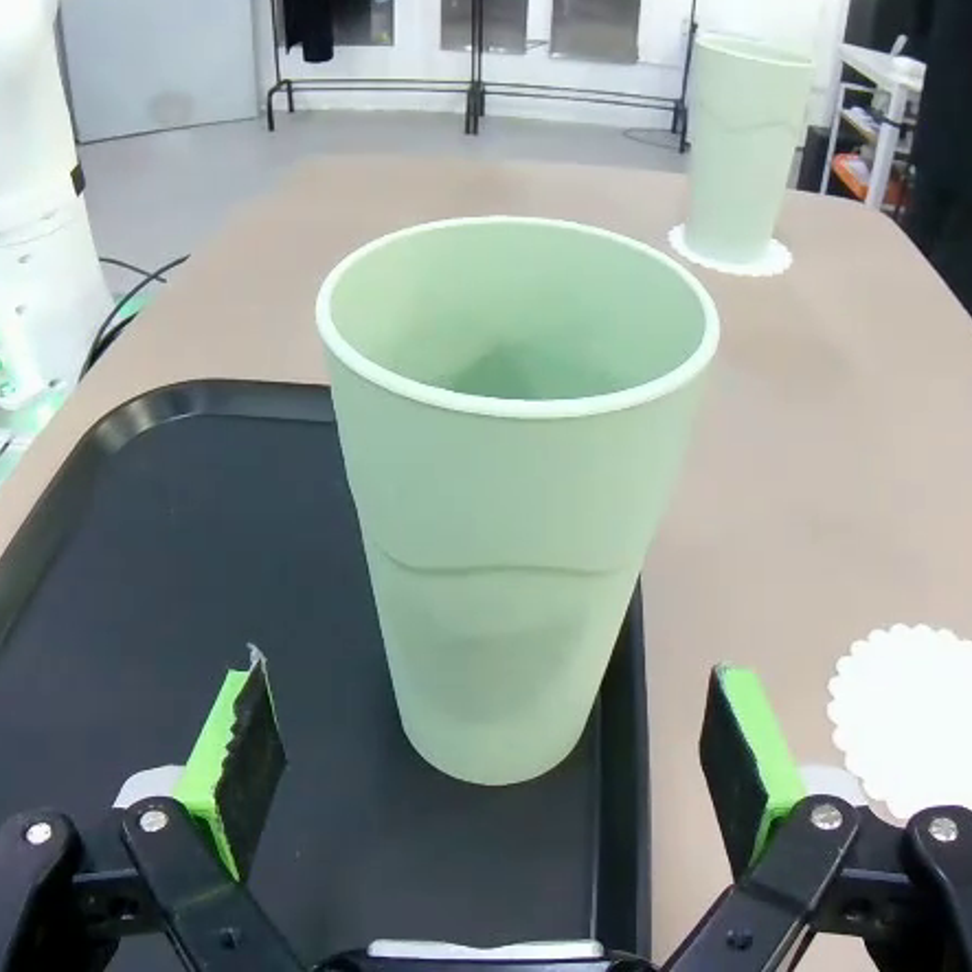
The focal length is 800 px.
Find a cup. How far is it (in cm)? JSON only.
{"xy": [518, 512], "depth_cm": 15.1}
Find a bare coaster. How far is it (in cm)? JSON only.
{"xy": [933, 720], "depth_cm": 26.1}
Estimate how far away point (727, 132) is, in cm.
49.1
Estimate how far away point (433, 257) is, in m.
0.194
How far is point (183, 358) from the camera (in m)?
0.432
